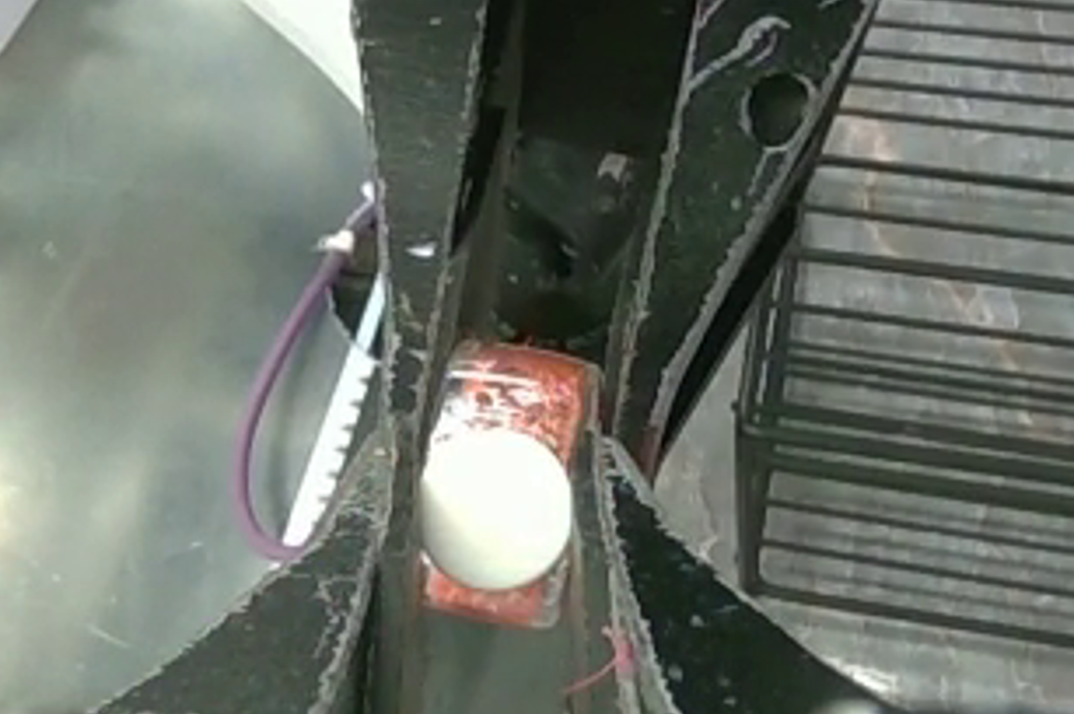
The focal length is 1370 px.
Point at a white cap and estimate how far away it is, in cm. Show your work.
Location: (495, 488)
Endpoints: (496, 432), (496, 589)
Size in pixels = 589 - 432 = 157 px
Actual size ≈ 1.5 cm
Distance = focal length · actual size / size in pixels = 1370 · 1.5 / 157 = 13.1 cm
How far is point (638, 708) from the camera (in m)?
0.08
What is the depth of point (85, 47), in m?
0.69
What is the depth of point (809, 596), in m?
0.51
